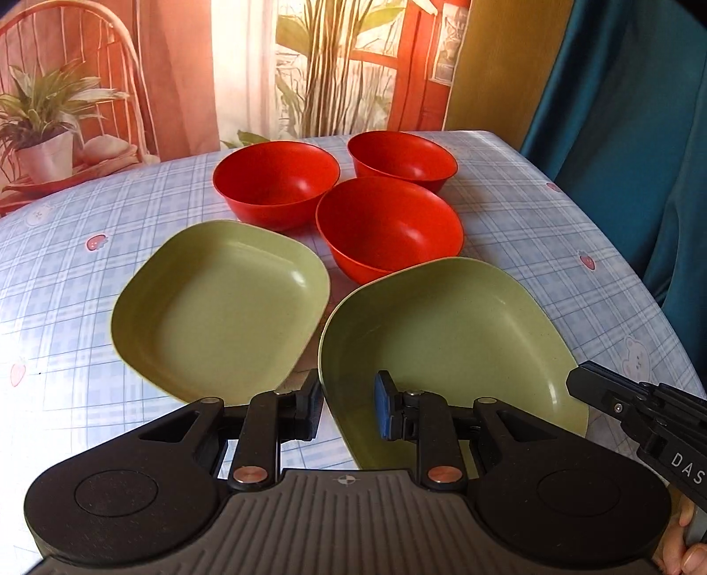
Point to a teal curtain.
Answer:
[641, 111]

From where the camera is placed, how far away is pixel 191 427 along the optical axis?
75 millimetres

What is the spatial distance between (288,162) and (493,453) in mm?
322

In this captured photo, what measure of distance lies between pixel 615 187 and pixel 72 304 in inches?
27.14

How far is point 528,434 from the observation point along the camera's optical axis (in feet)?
0.251

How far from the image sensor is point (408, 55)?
1.364 feet

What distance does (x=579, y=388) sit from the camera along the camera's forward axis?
0.149m

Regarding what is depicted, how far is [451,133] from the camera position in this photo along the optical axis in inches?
19.77

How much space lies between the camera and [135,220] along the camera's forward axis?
29.6 centimetres

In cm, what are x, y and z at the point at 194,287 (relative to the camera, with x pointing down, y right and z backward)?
(-0.9, -12.3, -24.7)

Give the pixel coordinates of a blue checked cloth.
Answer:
(58, 274)

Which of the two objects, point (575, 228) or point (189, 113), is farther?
point (189, 113)

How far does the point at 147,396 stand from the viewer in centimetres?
19.3

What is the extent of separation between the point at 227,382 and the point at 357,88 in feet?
1.545

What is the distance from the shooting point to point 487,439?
0.076 metres

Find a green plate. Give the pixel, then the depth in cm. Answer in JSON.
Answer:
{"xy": [446, 354], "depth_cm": 17.1}

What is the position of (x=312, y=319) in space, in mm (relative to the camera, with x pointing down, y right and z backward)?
(14, -24, -222)

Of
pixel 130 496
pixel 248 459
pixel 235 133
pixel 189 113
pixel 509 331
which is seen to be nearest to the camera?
pixel 130 496

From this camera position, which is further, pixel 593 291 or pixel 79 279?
pixel 593 291

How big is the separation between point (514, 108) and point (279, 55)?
513 millimetres
